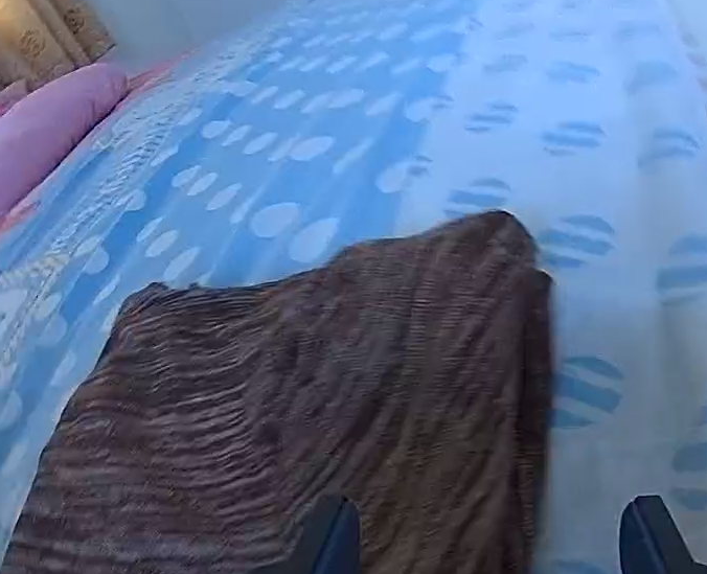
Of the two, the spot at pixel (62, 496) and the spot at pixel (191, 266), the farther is the spot at pixel (191, 266).
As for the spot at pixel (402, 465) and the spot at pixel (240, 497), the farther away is the spot at pixel (240, 497).
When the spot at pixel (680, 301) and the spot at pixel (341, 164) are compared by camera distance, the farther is the spot at pixel (341, 164).
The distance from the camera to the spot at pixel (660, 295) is 19.1cm.
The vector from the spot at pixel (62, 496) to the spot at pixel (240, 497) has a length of 8.8cm.
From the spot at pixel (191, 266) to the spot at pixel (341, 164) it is 11.5cm.
